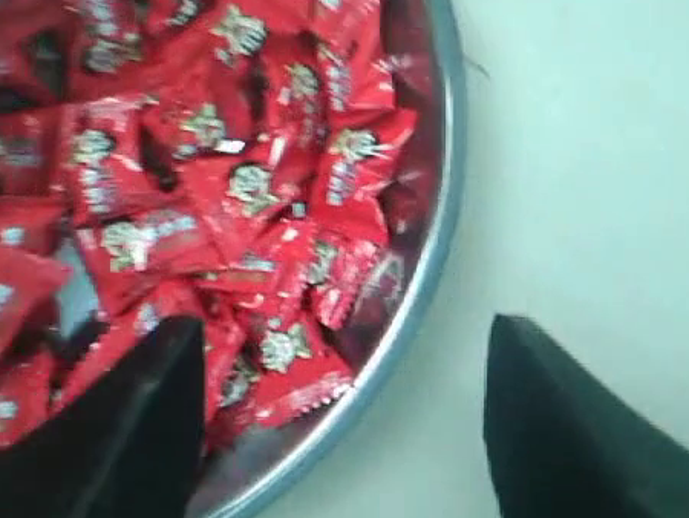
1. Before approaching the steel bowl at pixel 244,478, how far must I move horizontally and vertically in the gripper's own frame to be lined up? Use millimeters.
Left 28 mm, down 78 mm.
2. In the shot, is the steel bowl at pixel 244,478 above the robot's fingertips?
No.
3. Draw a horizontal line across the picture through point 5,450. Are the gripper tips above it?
Yes.
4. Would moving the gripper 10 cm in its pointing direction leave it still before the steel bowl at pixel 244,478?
No.
